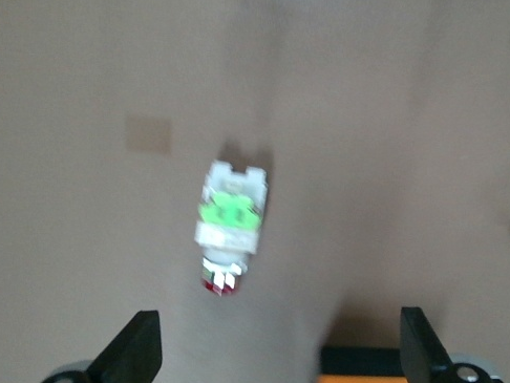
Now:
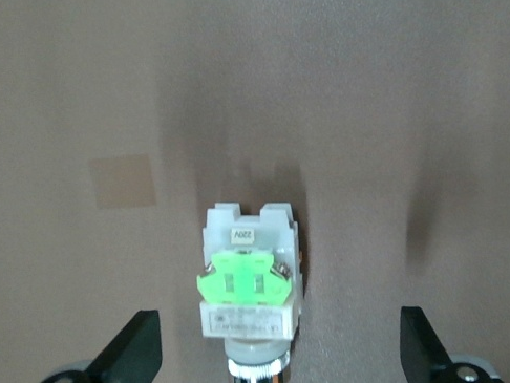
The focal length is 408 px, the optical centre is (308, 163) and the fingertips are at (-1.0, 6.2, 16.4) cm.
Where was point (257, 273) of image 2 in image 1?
[240, 208]
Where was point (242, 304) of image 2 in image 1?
[226, 226]
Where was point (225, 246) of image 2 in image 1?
[220, 188]
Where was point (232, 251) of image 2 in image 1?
[225, 192]
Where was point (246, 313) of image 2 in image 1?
[226, 231]
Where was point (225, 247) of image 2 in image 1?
[220, 189]
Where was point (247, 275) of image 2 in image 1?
[232, 209]
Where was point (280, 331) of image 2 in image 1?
[247, 246]
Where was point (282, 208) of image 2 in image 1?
[260, 171]
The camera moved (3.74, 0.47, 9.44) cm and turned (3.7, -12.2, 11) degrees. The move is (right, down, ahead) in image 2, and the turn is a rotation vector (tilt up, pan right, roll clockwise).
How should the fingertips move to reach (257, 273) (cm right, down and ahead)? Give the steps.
Match in image 1: (240, 208)
Lens distortion: small
With the camera's turn undone = (240, 208) rotated by (-3.7, 12.2, -11) degrees = (339, 238)
Disparity in x = 339 - 257 = 82 px
Pixels from centre = 339 - 308 = 31 px
Depth = (focal length × move right - pixels from centre × move ahead) / disparity = (408 × 3.74 - 31 × 9.44) / 82 = (1525.92 - 292.64) / 82 = 1233.28 / 82 = 15.0 cm
Right of the camera = (x - centre x) × depth / focal length = (257 - 308) × 15.0 / 408 = -1.9 cm
Down from the camera = (y - centre y) × depth / focal length = (273 - 163) × 15.0 / 408 = 4.0 cm
Offset = (right, down, depth) - fingertips = (-1.9, 4.0, 15.0) - (-1.0, 6.2, 16.4) = (-0.9, -2.2, -1.4) cm
Between the fingers? no
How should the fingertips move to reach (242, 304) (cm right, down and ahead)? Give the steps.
Match in image 1: (226, 226)
Lens distortion: small
With the camera's turn undone = (226, 226) rotated by (-3.7, 12.2, -11) degrees = (329, 258)
Disparity in x = 329 - 242 = 87 px
Pixels from centre = 329 - 308 = 21 px
Depth = (focal length × move right - pixels from centre × move ahead) / disparity = (408 × 3.74 - 21 × 9.44) / 87 = (1525.92 - 198.24) / 87 = 1327.68 / 87 = 15.3 cm
Right of the camera = (x - centre x) × depth / focal length = (242 - 308) × 15.3 / 408 = -2.5 cm
Down from the camera = (y - centre y) × depth / focal length = (304 - 163) × 15.3 / 408 = 5.3 cm
Offset = (right, down, depth) - fingertips = (-2.5, 5.3, 15.3) - (-1.0, 6.2, 16.4) = (-1.5, -0.9, -1.1) cm
Between the fingers? yes
